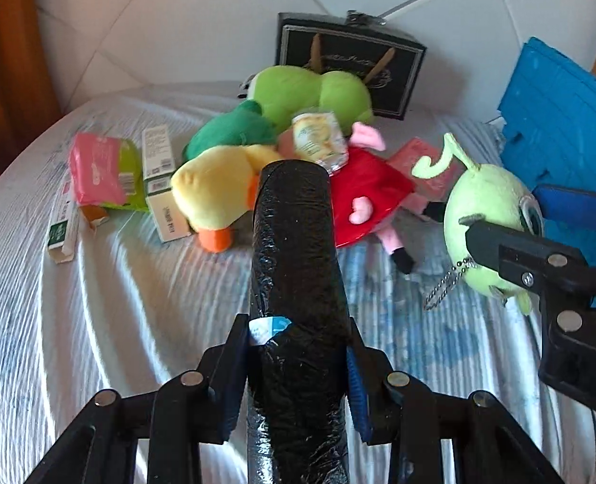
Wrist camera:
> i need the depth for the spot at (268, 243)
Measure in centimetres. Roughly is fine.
13 cm
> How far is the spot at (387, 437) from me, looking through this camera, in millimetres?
62 mm
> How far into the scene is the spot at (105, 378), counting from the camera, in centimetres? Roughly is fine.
20 cm
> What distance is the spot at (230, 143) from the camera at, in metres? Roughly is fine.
0.30 m
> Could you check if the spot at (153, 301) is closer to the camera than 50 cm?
Yes
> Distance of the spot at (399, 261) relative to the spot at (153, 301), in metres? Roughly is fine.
0.26 m
